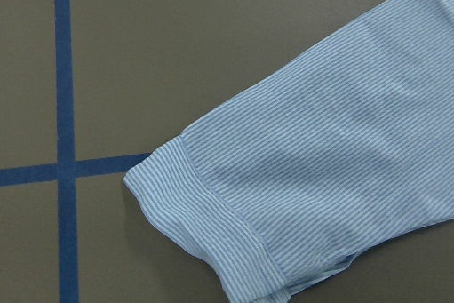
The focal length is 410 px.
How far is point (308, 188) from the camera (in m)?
0.26
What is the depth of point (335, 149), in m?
0.27
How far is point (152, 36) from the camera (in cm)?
28.2
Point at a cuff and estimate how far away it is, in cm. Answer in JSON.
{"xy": [177, 203], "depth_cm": 23.4}
